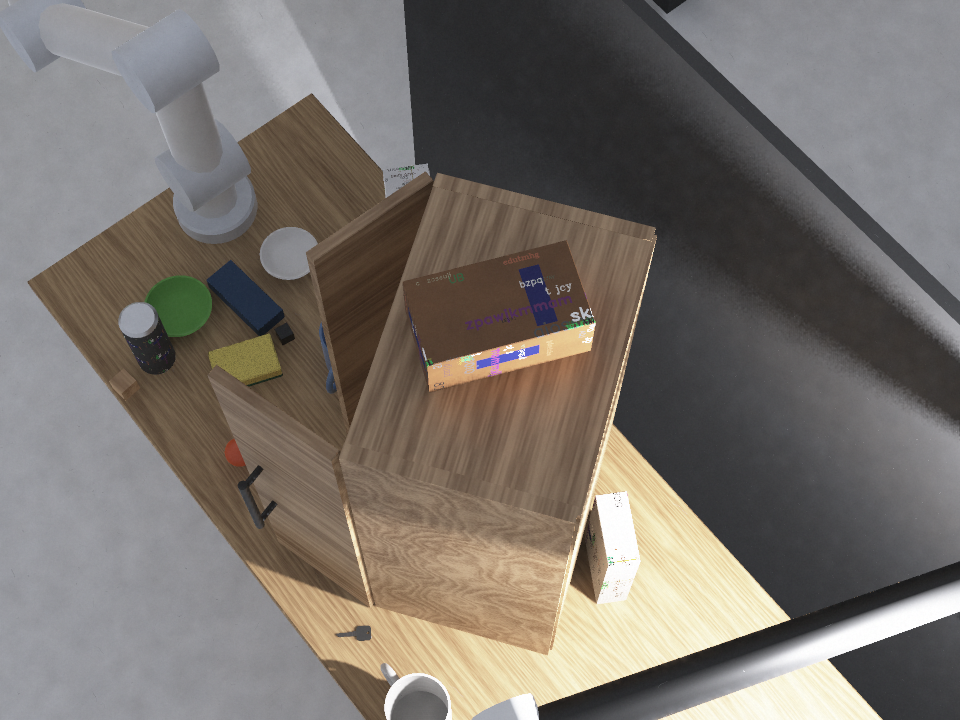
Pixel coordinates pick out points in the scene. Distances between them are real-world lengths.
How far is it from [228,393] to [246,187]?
0.762 meters

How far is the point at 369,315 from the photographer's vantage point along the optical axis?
5.572ft

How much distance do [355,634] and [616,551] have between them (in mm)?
380

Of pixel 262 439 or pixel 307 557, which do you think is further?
pixel 307 557

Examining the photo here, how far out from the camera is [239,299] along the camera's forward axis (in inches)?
82.55

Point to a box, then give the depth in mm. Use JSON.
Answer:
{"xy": [612, 547], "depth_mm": 1786}

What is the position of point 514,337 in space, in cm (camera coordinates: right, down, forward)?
(3.3, -2.1, 139.5)

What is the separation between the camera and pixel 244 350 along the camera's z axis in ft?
6.777

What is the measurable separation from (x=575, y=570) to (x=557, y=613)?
22.5cm

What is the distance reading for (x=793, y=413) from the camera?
79.62 inches

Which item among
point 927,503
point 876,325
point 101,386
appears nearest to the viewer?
point 876,325

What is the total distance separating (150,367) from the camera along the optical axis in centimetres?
205.0

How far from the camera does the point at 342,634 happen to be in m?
1.930

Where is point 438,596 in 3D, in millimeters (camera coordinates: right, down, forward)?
(-51, 288, 1801)

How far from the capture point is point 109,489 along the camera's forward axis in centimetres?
287.6

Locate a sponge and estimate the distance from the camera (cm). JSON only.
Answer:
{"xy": [249, 360], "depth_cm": 206.0}

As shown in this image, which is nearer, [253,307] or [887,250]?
[887,250]

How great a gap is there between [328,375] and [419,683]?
0.431 metres

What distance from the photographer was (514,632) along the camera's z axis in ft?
6.098
